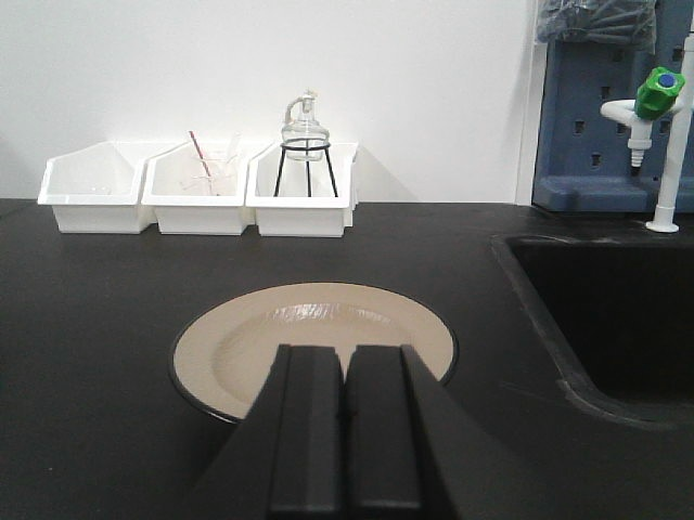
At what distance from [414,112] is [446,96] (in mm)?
59

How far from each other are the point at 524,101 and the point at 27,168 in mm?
926

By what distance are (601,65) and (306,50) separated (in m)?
0.482

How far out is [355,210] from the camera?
944 millimetres

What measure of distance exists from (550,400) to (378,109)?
0.642 metres

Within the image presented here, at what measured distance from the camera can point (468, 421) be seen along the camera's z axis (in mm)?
90

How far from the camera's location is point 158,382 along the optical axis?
0.455 meters

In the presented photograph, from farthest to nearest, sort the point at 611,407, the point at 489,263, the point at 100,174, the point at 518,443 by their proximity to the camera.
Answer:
1. the point at 100,174
2. the point at 489,263
3. the point at 611,407
4. the point at 518,443

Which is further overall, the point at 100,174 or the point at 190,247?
the point at 100,174

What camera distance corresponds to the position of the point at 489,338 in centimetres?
51.8

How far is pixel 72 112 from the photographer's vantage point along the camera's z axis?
39.03 inches

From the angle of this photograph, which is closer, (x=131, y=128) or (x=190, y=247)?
(x=190, y=247)

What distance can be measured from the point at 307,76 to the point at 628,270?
0.598 m

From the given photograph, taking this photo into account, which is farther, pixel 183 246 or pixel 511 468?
pixel 183 246

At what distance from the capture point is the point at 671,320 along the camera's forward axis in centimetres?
74.9

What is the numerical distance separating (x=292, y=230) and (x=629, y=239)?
19.32 inches

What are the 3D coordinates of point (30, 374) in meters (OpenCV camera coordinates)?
(-0.272, 0.113, 0.468)

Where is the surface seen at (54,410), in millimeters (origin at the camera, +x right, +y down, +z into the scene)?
(-226, 130, 421)

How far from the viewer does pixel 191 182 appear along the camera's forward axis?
898mm

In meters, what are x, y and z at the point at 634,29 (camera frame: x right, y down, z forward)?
(0.424, -0.314, 0.792)

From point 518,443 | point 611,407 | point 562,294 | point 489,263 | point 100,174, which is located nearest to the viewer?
point 518,443

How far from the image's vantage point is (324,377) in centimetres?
10.3

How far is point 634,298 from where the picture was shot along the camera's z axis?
77.5 cm
